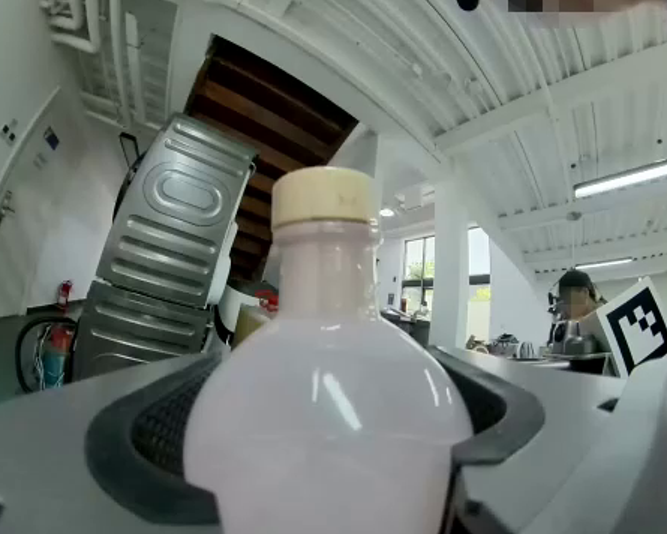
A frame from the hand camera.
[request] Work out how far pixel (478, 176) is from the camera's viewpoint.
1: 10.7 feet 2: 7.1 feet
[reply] 2
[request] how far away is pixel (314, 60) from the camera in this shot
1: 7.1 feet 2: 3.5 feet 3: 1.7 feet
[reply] 2
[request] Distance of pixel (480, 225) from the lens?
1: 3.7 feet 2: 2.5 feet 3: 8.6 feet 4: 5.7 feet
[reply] 3
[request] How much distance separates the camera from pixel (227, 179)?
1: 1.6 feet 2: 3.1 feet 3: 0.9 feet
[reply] 2
